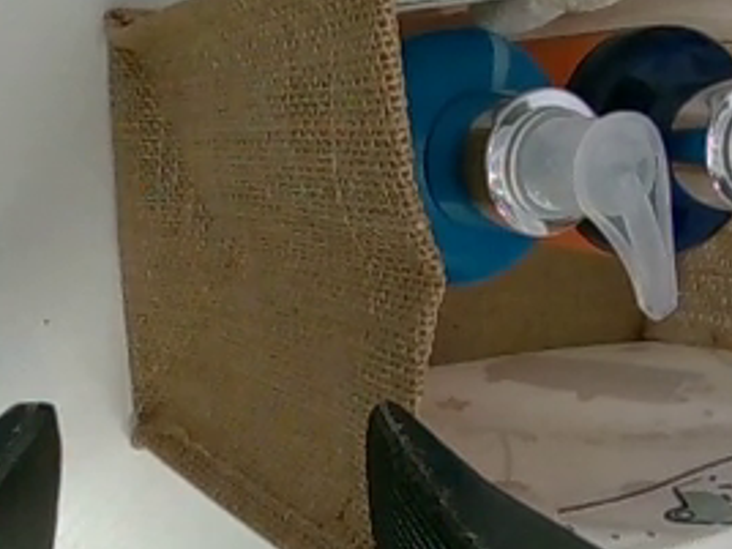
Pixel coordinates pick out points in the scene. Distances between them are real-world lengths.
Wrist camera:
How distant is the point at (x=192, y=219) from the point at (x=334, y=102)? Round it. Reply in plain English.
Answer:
9 centimetres
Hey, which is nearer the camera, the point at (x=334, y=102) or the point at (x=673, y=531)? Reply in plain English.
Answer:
The point at (x=334, y=102) is closer to the camera.
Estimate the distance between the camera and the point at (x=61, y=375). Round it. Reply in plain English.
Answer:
About 33 centimetres from the camera.
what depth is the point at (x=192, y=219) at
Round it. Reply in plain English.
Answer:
Maybe 29 centimetres.
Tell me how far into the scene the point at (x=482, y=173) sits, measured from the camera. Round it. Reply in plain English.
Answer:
21 centimetres or so.
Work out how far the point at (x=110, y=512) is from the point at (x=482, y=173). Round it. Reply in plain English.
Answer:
Straight line: 20 centimetres.
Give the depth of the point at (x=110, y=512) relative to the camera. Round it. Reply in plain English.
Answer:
About 34 centimetres.
